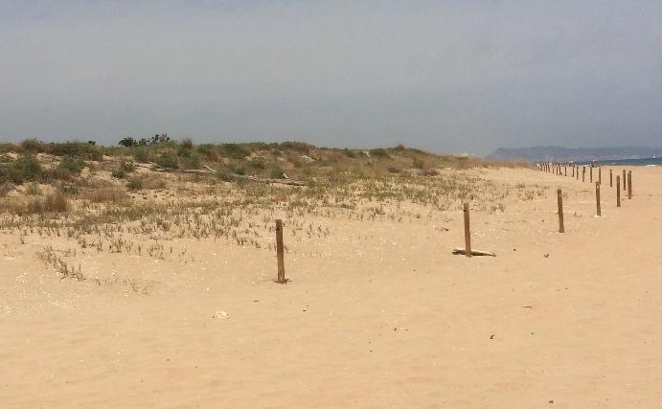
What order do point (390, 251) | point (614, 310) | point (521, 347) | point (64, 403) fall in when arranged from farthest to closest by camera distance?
point (390, 251) → point (614, 310) → point (521, 347) → point (64, 403)

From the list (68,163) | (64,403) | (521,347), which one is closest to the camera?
(64,403)

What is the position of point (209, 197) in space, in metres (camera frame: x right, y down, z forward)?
(-4.78, -0.27, 27.20)

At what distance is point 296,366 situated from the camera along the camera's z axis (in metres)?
9.47

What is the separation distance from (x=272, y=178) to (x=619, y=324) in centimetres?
2484

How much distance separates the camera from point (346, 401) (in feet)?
26.9

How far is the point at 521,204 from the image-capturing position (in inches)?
1133

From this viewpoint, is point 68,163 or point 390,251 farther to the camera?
point 68,163

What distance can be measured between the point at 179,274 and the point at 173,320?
11.4 ft

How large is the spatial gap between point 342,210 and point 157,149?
1814 centimetres

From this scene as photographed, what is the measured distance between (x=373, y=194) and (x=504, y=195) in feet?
22.8

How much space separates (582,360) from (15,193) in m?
21.5

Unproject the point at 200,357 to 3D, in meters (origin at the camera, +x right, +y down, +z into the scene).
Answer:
(-1.83, 2.13, 9.84)

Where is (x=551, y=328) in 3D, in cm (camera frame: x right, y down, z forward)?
(338, 189, 1122)

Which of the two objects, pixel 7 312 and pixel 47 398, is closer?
pixel 47 398

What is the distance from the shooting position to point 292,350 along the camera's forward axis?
10.2m

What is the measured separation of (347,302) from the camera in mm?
13326

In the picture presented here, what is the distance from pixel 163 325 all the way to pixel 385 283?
17.8 feet

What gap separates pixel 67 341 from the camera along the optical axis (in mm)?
10637

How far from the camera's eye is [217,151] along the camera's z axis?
1637 inches

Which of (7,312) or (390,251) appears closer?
(7,312)

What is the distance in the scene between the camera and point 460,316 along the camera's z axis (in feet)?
39.5

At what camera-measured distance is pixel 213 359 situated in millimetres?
9769
